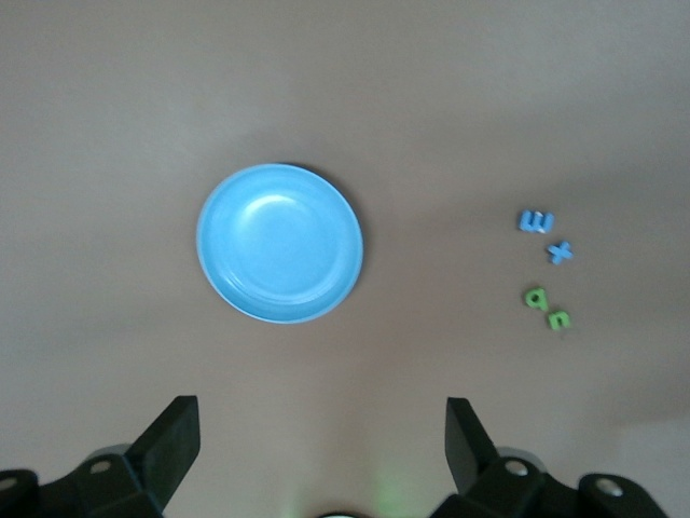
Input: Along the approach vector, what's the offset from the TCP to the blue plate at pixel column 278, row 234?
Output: Around 36.1 centimeters
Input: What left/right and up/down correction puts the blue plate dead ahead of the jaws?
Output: Left: 7.7 centimeters, up: 6.6 centimeters
